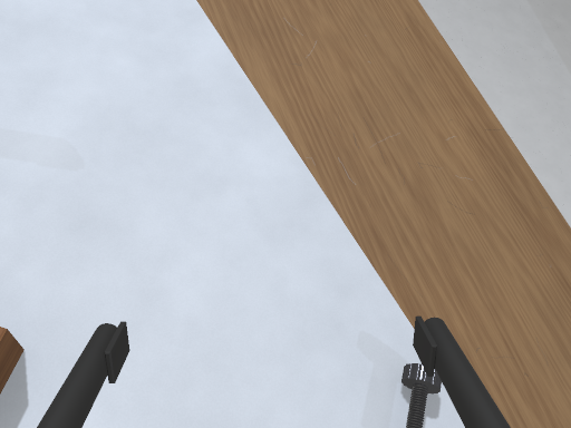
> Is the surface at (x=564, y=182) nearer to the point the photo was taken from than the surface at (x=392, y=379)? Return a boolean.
False
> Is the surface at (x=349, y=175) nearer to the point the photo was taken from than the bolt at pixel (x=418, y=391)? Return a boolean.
False
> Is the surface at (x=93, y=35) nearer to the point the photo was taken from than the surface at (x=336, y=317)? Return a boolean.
False
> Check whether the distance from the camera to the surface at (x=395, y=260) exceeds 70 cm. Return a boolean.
False
